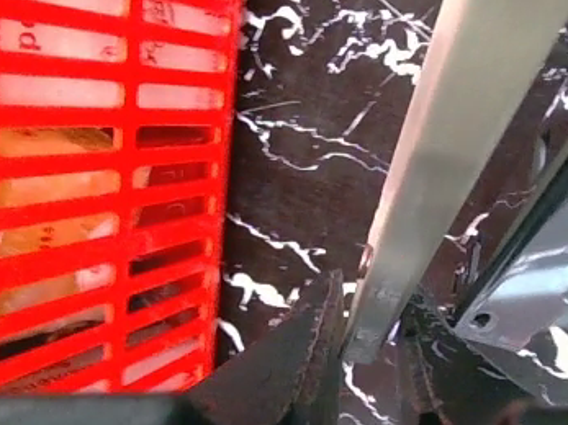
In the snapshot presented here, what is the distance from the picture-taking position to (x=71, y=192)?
21.4 centimetres

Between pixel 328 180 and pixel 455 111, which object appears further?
pixel 328 180

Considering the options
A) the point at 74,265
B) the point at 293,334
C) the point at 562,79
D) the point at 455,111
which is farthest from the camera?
the point at 74,265

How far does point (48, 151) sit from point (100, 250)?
0.04m

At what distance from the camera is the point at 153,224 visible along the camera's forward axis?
0.801ft

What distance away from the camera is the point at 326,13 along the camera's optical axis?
24.6 centimetres

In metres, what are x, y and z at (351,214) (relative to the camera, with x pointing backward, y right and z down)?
(-0.249, 0.027, 0.001)

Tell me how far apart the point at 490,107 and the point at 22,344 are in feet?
0.63

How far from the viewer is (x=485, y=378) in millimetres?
83

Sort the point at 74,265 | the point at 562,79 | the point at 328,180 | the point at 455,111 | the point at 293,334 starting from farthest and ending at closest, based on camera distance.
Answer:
the point at 328,180 > the point at 74,265 > the point at 562,79 > the point at 293,334 > the point at 455,111

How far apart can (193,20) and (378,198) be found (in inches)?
3.76

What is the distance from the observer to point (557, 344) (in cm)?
20.0

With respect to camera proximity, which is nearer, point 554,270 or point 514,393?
point 514,393

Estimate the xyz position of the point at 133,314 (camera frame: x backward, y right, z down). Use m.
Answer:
(-0.245, -0.054, 0.038)

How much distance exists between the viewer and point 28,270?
20.6 cm

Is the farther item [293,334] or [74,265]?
[74,265]

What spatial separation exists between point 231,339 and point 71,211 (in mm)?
112

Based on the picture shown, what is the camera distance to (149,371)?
260 millimetres

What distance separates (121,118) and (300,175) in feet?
0.25

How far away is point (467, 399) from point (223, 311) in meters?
0.23

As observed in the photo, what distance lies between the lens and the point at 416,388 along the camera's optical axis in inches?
3.51

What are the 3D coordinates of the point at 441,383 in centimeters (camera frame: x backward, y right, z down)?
(-8.2, 2.1, 2.3)

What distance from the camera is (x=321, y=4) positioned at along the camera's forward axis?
248 mm
